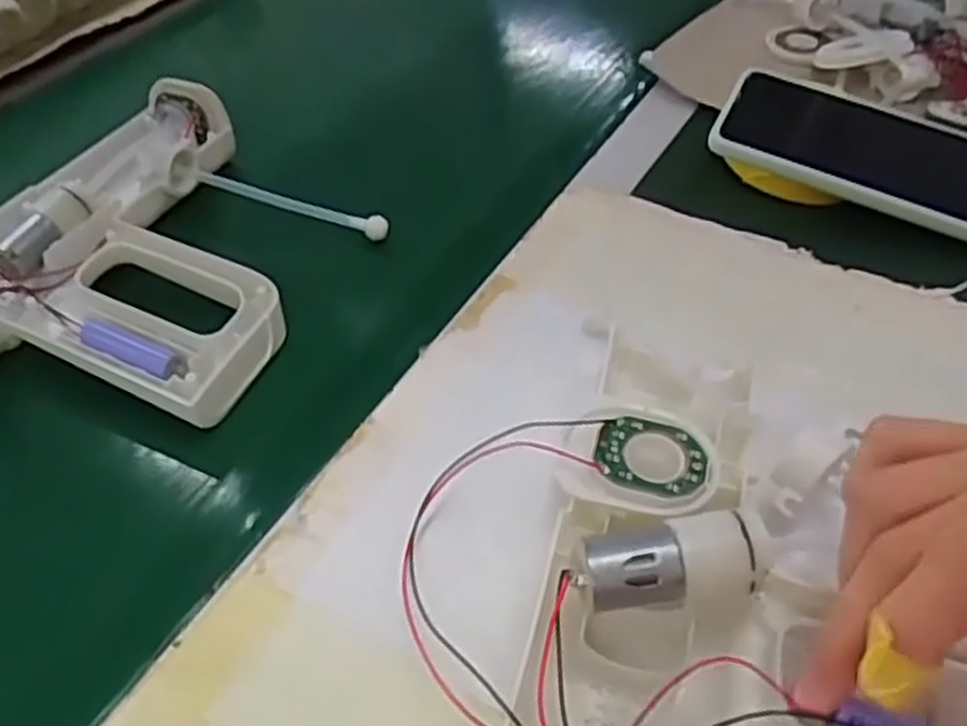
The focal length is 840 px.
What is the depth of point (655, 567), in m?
0.253
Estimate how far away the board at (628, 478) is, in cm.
30.2
